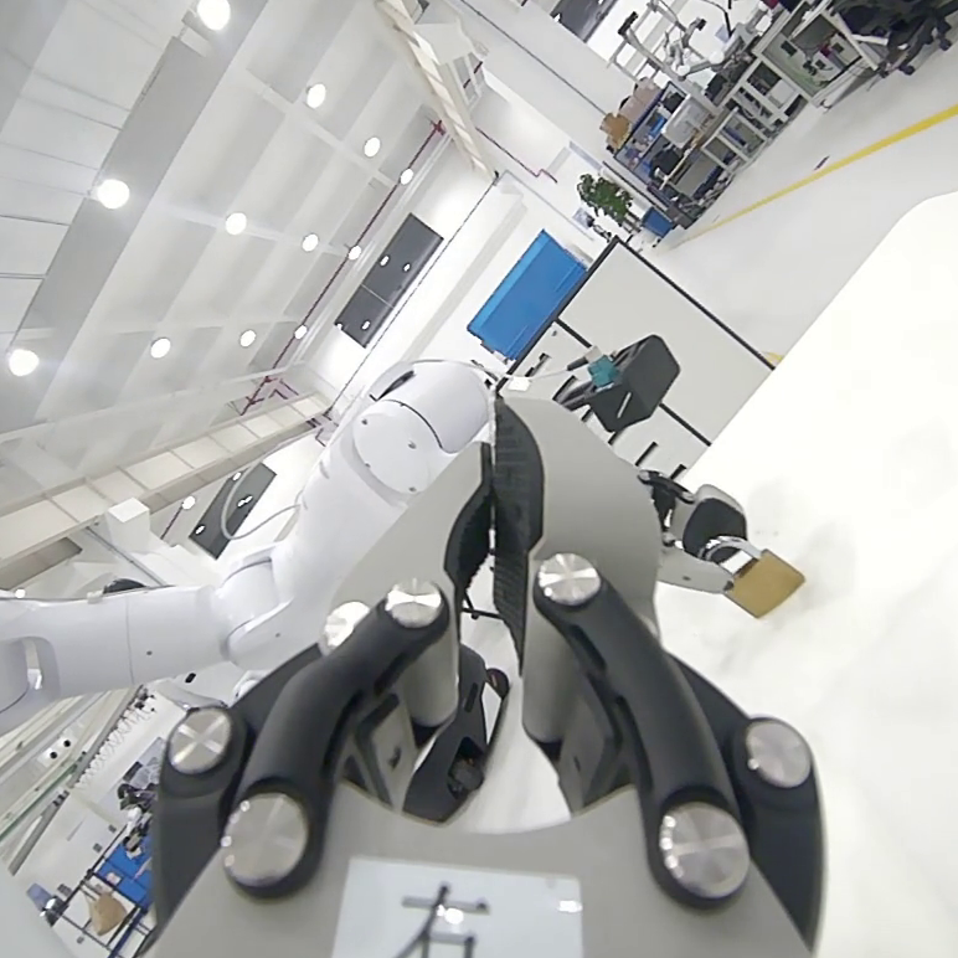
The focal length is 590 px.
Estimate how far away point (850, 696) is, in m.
0.29
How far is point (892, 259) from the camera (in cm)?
54.4
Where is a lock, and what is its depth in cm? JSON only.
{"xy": [766, 580], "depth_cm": 39.0}
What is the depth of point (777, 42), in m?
4.65
